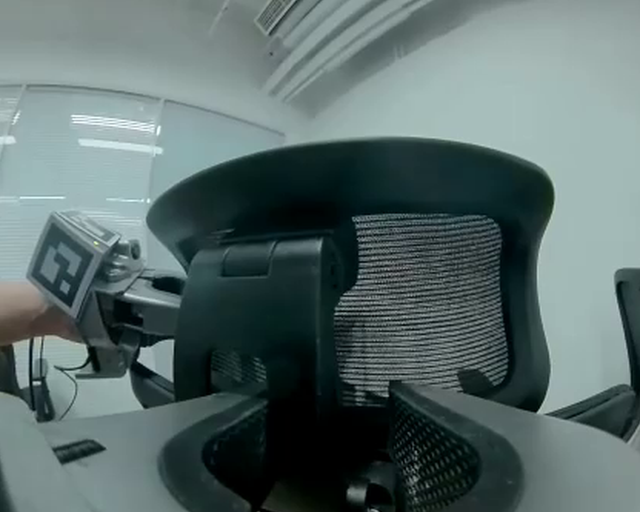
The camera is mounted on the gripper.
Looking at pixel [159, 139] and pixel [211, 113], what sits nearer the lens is pixel [159, 139].
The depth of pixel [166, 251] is 1.47 m.
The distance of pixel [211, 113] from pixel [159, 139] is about 0.47 m.
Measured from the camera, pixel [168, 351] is 1.40 m away.
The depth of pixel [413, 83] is 1.34 m.
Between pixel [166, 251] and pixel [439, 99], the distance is 2.06 m.
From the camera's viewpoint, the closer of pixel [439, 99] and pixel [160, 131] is pixel [439, 99].
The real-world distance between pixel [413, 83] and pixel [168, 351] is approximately 2.51 m.
